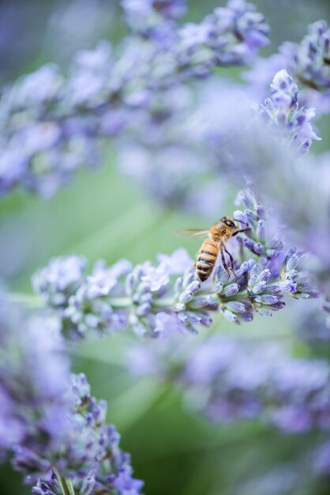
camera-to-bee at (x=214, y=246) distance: 158 millimetres
